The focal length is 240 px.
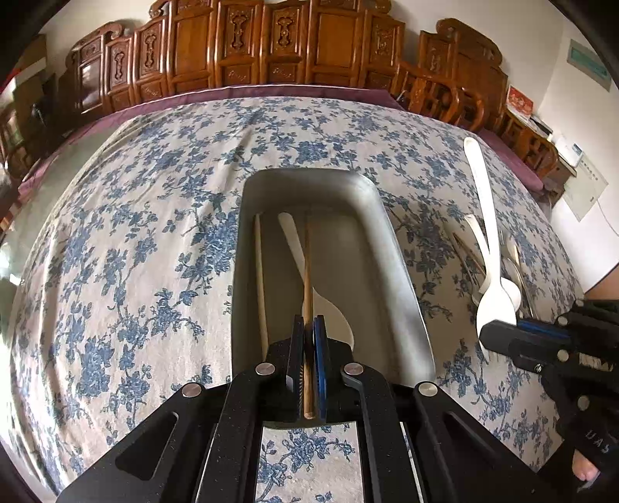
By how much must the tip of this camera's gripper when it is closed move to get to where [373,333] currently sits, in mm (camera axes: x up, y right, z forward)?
(-25, 54, 60)

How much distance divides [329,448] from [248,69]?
1.318m

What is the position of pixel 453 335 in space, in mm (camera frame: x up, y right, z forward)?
(-70, 140, 194)

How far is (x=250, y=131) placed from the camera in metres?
0.360

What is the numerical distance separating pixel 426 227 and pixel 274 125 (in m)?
0.316

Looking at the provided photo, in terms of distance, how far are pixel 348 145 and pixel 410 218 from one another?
0.173 meters

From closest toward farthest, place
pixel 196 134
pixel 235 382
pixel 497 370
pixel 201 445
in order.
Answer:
pixel 201 445
pixel 235 382
pixel 497 370
pixel 196 134

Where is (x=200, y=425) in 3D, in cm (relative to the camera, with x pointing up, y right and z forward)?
(-5.0, -3.4, 5.5)

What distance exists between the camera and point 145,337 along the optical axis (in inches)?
6.54

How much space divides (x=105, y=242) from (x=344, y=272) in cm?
28.6

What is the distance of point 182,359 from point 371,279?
18.3 cm

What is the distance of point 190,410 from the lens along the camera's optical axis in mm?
56

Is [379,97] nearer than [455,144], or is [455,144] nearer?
[455,144]

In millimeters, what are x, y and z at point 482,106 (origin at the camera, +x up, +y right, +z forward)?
(560, 619, 536)

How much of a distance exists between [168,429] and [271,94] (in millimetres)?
1032

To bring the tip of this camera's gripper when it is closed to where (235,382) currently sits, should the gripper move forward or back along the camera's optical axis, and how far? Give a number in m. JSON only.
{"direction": "back", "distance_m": 0.059}

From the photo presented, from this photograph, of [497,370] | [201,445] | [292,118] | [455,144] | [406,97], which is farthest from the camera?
[406,97]

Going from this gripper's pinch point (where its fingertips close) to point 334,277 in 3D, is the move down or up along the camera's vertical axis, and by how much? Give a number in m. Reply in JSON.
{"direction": "up", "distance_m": 0.022}

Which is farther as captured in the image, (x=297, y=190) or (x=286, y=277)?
(x=297, y=190)

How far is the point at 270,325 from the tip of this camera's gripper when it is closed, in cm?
6.5

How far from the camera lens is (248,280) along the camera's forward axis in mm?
188

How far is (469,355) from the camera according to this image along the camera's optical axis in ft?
0.597

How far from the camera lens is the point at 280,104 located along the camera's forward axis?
0.446 meters

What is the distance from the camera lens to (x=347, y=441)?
140 mm

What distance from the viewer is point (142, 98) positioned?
80.6 centimetres

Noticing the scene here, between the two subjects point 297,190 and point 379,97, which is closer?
point 297,190

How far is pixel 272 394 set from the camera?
0.073 metres
